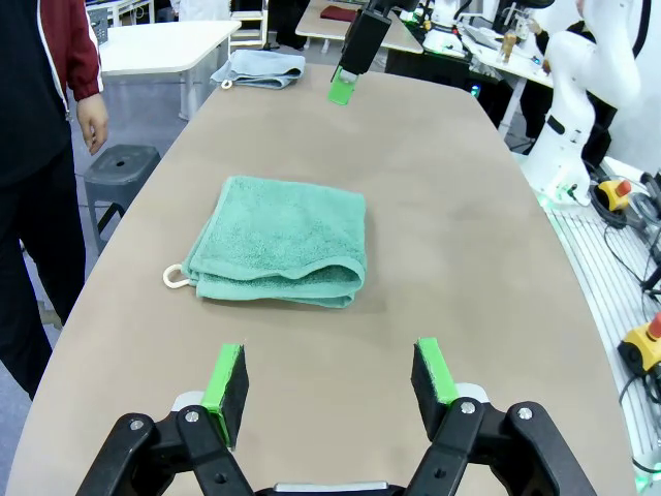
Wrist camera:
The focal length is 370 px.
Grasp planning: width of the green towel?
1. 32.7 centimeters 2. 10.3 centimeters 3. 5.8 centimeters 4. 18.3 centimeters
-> 4
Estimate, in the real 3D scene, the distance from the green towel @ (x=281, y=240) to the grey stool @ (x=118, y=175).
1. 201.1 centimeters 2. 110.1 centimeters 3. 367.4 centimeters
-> 2
